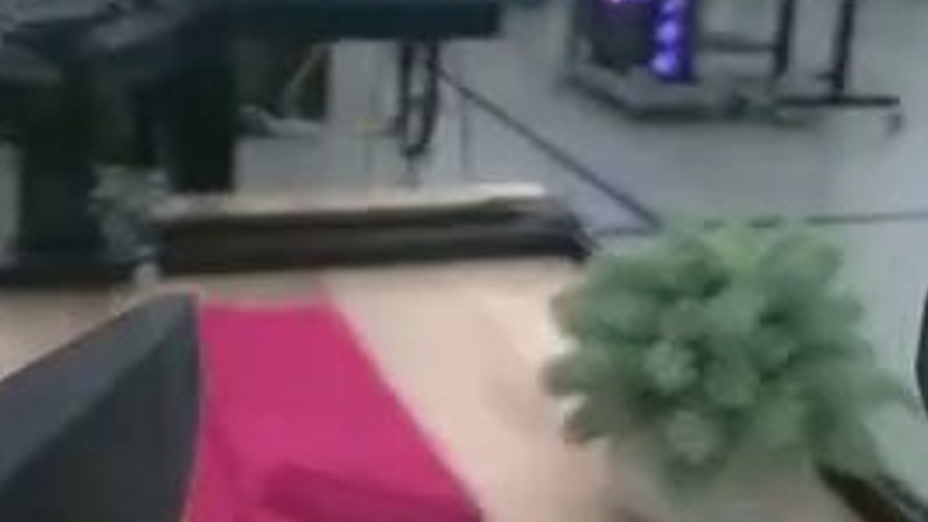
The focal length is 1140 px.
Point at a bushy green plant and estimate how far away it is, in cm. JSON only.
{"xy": [719, 373], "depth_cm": 45.2}
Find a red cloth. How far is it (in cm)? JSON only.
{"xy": [330, 502], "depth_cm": 48.4}
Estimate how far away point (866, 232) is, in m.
3.522
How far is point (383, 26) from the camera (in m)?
1.261
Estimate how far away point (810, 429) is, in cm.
46.5
